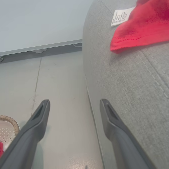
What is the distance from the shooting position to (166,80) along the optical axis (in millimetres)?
108

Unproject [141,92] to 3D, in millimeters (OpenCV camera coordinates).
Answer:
(54, 8, 122)

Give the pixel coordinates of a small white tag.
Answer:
[121, 15]

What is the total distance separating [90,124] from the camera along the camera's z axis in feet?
1.455

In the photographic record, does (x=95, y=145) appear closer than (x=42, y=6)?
Yes

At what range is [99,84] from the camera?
0.674ft

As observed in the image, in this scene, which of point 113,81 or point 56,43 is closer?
point 113,81

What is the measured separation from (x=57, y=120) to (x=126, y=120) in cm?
37.0

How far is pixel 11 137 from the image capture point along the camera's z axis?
35.0cm

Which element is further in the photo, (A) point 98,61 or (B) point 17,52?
(B) point 17,52

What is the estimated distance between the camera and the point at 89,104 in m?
0.502

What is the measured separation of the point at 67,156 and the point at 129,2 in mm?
412

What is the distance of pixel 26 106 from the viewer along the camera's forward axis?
504 mm

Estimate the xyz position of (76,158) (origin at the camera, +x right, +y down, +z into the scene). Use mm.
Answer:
(-26, 231, 367)

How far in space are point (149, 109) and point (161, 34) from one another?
76mm

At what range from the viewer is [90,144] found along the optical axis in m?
0.396

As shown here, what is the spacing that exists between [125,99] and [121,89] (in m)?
0.014

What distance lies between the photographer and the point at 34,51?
0.741 m

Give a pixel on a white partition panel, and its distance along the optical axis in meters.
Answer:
(0, 21), 0.540 meters
